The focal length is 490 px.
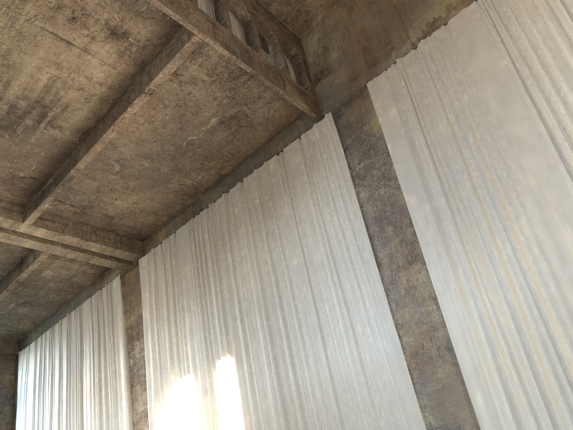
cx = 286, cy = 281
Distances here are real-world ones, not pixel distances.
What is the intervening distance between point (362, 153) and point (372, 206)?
1292 mm

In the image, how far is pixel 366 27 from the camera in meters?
11.0

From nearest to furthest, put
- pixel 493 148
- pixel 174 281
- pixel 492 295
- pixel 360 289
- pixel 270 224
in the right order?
pixel 492 295, pixel 493 148, pixel 360 289, pixel 270 224, pixel 174 281

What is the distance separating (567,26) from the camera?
7.91 metres

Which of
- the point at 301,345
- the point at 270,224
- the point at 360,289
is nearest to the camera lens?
the point at 360,289

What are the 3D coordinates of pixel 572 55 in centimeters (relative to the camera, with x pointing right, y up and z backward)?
(451, 357, -776)

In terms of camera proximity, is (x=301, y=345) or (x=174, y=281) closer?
(x=301, y=345)

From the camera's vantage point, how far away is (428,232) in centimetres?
879

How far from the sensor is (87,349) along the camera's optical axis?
16.3 meters

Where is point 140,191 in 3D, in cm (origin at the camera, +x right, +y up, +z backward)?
(-397, 244, -1338)

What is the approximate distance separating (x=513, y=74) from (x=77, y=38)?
779 centimetres

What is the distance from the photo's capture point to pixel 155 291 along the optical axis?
1425 cm

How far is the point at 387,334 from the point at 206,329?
17.1ft

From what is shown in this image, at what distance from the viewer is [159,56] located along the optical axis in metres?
9.58

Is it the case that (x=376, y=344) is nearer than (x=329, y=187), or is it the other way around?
(x=376, y=344)

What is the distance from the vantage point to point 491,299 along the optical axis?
25.4ft

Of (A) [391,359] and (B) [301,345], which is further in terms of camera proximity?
(B) [301,345]

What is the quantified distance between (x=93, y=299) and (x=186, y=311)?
536 centimetres

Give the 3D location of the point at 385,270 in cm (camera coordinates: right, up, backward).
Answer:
(189, 22, -941)

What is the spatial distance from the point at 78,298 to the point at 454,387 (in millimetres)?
14269

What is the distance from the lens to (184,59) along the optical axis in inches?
364

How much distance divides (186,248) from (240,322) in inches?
130

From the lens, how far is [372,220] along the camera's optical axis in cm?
985
